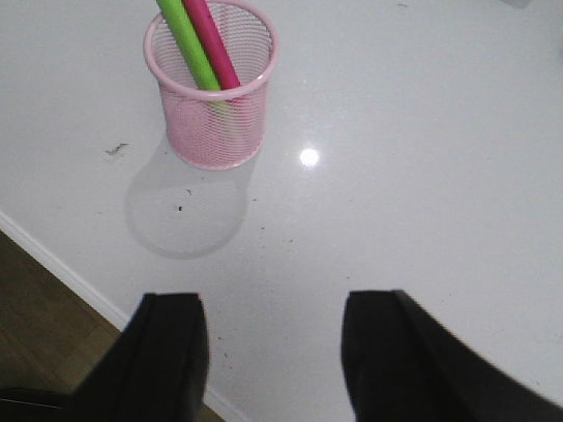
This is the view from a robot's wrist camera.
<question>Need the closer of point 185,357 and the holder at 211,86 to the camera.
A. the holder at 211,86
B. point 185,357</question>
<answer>B. point 185,357</answer>
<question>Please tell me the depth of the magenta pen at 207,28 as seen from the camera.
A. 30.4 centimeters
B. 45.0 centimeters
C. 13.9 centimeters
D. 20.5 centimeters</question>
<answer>A. 30.4 centimeters</answer>
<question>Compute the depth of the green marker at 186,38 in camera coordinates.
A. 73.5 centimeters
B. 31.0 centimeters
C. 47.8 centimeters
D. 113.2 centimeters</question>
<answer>B. 31.0 centimeters</answer>
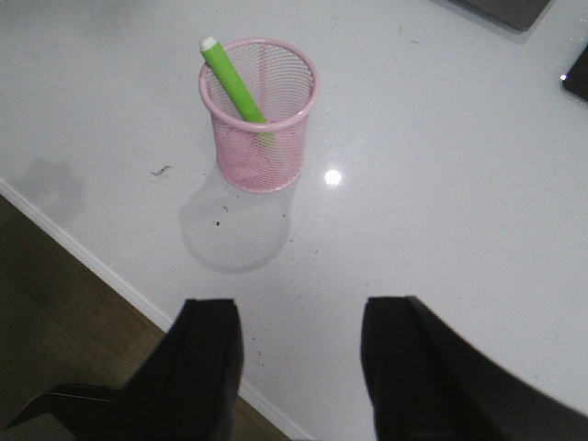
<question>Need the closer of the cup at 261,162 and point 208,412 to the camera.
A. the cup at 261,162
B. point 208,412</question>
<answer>B. point 208,412</answer>
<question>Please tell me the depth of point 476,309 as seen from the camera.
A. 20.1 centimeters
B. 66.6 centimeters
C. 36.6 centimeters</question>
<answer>C. 36.6 centimeters</answer>
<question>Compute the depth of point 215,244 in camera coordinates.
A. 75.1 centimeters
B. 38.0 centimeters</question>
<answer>B. 38.0 centimeters</answer>
